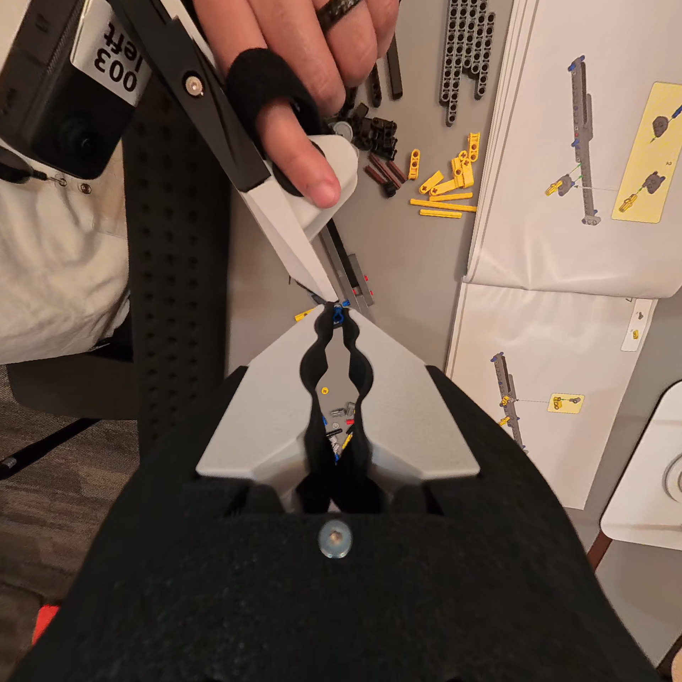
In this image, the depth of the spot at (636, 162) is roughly 252 millimeters.
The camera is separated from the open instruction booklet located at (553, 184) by 261 millimeters.
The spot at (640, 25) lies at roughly 229 millimeters from the camera.
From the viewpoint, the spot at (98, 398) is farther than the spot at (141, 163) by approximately 122 millimeters.
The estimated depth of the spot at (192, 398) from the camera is 329 millimeters.
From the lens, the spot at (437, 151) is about 264 millimeters away.
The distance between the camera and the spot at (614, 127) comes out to 247 millimeters.
